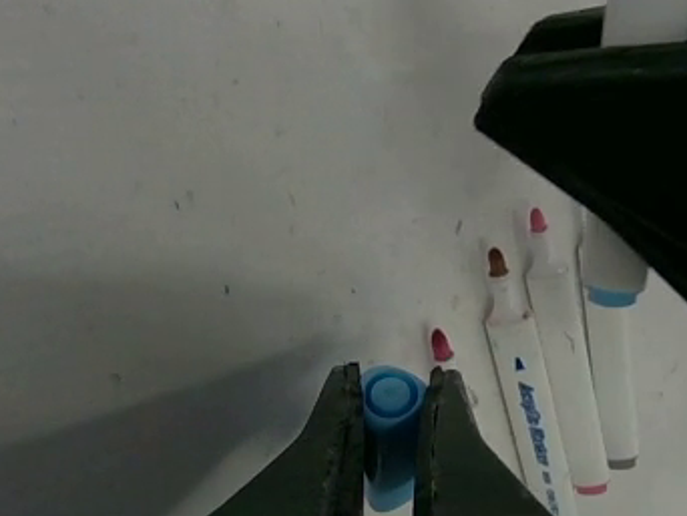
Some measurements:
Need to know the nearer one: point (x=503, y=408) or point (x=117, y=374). point (x=117, y=374)
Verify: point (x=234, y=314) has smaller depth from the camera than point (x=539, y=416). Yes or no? yes
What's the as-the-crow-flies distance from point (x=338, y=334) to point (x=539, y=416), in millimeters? 82 mm
